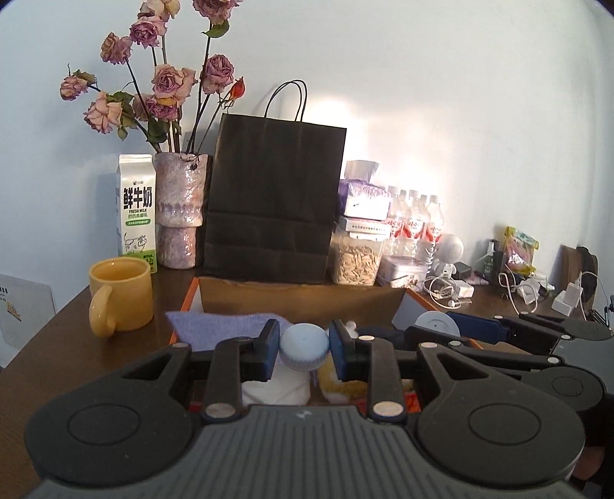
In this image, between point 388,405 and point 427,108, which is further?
point 427,108

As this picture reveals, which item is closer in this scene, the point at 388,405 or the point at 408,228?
the point at 388,405

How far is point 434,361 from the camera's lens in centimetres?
8.1

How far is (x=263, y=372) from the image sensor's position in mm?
93

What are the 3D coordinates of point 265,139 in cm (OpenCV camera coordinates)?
(-7.6, -22.6, 52.2)

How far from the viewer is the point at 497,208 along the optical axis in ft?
2.471

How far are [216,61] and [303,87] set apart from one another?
250 mm

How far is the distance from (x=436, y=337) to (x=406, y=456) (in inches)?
5.49

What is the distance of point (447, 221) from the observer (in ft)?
2.425

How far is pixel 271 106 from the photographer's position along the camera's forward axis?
0.586 m

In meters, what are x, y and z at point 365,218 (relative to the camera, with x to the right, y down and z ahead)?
(0.122, -0.076, 0.561)

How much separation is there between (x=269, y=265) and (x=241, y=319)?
0.283 m

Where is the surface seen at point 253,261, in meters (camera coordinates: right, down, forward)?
(-0.104, 0.010, 0.575)

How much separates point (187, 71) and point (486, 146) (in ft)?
2.640

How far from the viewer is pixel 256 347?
10.1 centimetres

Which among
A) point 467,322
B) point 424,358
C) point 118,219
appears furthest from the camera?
point 118,219

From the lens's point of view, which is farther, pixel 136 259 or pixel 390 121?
pixel 390 121

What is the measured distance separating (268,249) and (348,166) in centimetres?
26.7

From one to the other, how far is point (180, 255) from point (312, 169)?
0.318m

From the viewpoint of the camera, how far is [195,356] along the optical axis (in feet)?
0.301

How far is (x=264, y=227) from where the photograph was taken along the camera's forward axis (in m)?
0.562

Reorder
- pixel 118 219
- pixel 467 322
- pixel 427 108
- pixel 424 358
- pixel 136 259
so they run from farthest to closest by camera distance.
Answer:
pixel 427 108 → pixel 118 219 → pixel 136 259 → pixel 467 322 → pixel 424 358

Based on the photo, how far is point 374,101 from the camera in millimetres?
615
